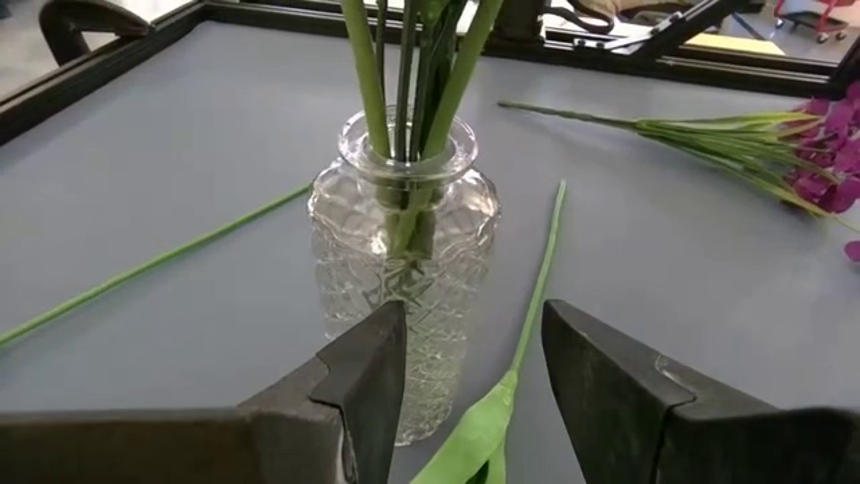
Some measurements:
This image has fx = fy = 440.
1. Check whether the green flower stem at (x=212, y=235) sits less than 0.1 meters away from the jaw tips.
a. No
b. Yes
a. No
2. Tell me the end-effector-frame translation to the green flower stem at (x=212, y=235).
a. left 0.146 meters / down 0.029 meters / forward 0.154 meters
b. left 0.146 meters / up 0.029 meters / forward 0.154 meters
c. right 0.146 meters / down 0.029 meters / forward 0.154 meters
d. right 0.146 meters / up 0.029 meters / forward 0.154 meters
a. left 0.146 meters / down 0.029 meters / forward 0.154 meters
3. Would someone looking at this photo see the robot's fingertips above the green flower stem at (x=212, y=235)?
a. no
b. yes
a. no
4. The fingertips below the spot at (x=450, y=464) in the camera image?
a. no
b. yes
a. no
